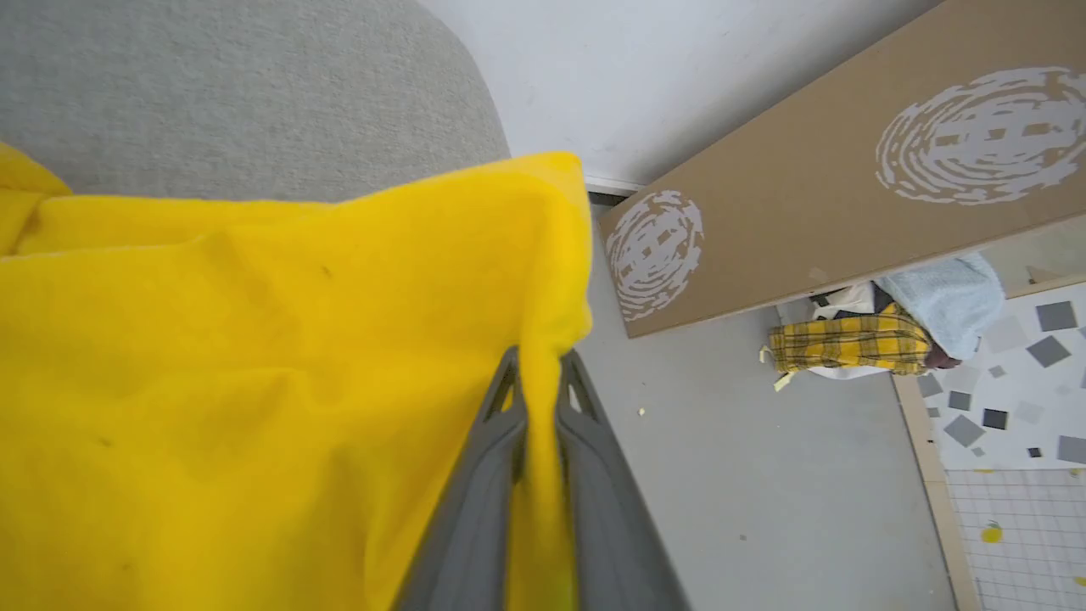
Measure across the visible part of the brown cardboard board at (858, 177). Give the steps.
True size ≈ 24.5 cm
Endpoints: (829, 72), (885, 272)
Size in pixels = sqrt((885 - 829)^2 + (272 - 72)^2) = 208 px
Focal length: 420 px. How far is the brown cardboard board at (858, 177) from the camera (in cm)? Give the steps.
Depth = focal length * true size / size in pixels = 420 * 24.5 / 208 = 49.5 cm
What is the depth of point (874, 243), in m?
0.460
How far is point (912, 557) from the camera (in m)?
1.065
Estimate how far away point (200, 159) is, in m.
0.155
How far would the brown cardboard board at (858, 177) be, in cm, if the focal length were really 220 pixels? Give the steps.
Depth = focal length * true size / size in pixels = 220 * 24.5 / 208 = 25.9 cm
